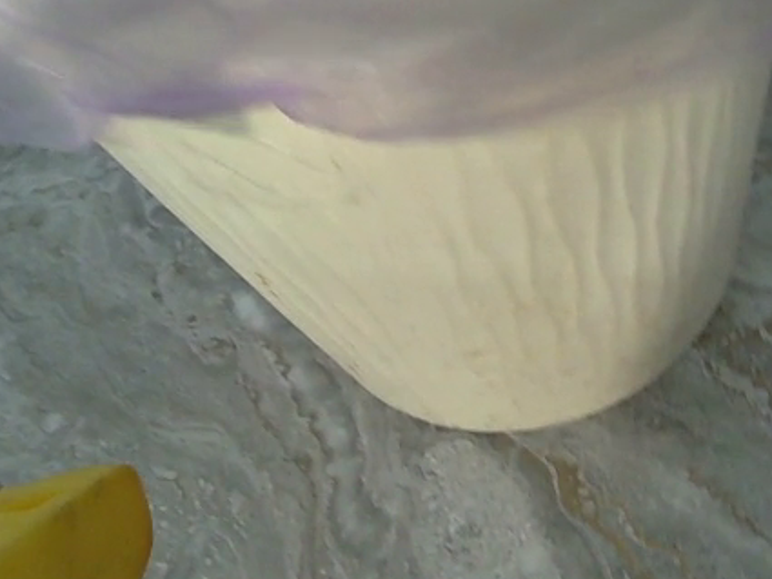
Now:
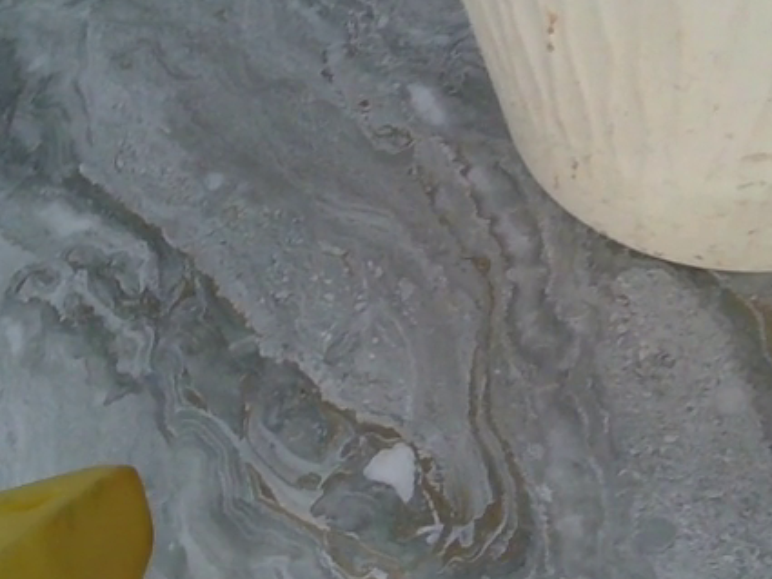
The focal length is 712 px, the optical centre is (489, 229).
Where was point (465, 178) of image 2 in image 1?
[286, 379]
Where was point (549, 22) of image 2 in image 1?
[261, 279]
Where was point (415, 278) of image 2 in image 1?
[243, 490]
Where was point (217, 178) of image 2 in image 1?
[55, 419]
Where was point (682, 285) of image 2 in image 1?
[483, 452]
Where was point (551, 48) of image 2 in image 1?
[274, 294]
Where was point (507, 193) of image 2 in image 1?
[324, 387]
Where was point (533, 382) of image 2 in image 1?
[355, 576]
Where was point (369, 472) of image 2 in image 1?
out of view
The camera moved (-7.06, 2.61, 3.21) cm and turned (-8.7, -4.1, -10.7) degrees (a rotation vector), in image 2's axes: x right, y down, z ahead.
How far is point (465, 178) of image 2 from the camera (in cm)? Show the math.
Same point in image 1: (286, 379)
Lens distortion: small
Without the rotation = (286, 379) rotated by (8.7, 4.1, 10.7) degrees = (329, 234)
Parallax in x = 329 − 465 = -136 px
Pixels from centre = 329 − 489 = -160 px
Depth = (focal length × move right − pixels from centre × move ahead) ÷ parallax = (712 × (-7.06) − (-160) × 3.21) ÷ (-136) = (-5026.72 − (-513.6)) ÷ (-136) = -4513.12 ÷ (-136) = 33.2 cm
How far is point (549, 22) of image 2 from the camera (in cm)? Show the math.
Same point in image 1: (261, 279)
Lens distortion: small
Without the rotation = (261, 279) rotated by (8.7, 4.1, 10.7) degrees = (320, 133)
Parallax in x = 320 − 549 = -229 px
Pixels from centre = 320 − 489 = -169 px
Depth = (focal length × move right − pixels from centre × move ahead) ÷ parallax = (712 × (-7.06) − (-169) × 3.21) ÷ (-229) = (-5026.72 − (-542.49)) ÷ (-229) = -4484.23 ÷ (-229) = 19.6 cm
